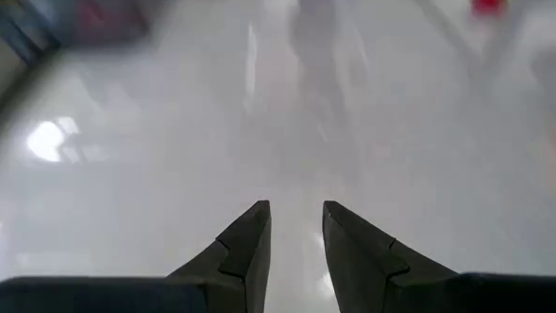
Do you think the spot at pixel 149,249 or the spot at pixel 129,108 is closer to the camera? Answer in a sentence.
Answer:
The spot at pixel 149,249 sits closer.
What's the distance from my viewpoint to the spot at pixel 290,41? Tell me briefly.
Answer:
Looks like 37.2 cm.
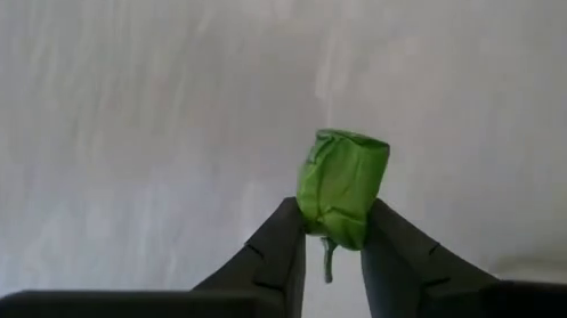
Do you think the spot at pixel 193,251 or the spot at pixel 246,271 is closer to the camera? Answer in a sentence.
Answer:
The spot at pixel 246,271 sits closer.
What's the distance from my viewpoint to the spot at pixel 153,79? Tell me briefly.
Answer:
Looks like 13.1 cm.
